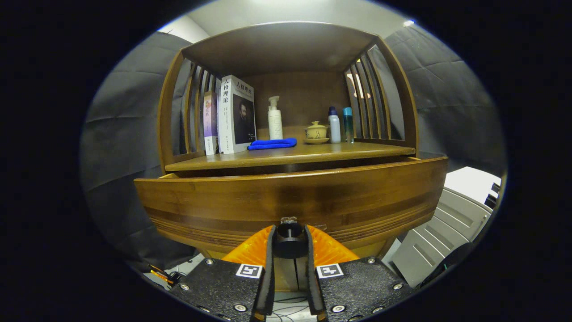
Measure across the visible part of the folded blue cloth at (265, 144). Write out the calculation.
Actual span: about 13.9 cm
Endpoints: (248, 146), (296, 142)
Span in the image = sqrt((296 - 248)^2 + (146 - 142)^2) = 48 px
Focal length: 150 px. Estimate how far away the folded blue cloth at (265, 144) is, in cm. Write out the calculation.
Distance from the camera = focal length * actual span / span in the image = 150 * 13.9 / 48 = 43.4 cm
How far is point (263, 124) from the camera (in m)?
0.534
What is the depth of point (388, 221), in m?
0.144
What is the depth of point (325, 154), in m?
0.219
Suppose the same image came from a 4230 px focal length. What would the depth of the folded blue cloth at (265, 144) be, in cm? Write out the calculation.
Distance from the camera = focal length * actual span / span in the image = 4230 * 13.9 / 48 = 1224.9 cm
